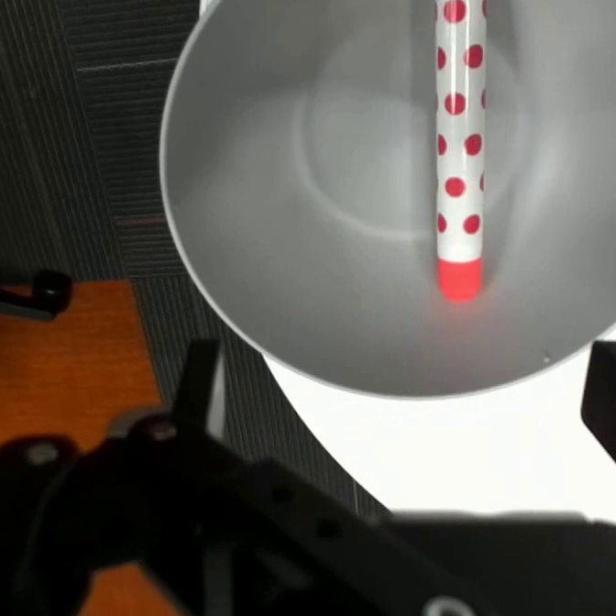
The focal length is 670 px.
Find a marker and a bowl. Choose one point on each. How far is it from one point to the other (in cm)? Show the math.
Marker: at (459, 141), depth ≈ 25.5 cm
Bowl: at (252, 168), depth ≈ 26.8 cm
Offset across the image ≈ 7.9 cm
Depth offset = 26.8 − 25.5 = 1.3 cm
Straight-line distance = √(offset across the image² + depth offset²) = √(7.9² + 1.3²) = 8.0 cm
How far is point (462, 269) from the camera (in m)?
0.277
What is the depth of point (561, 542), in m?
0.091
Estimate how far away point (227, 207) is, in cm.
26.2
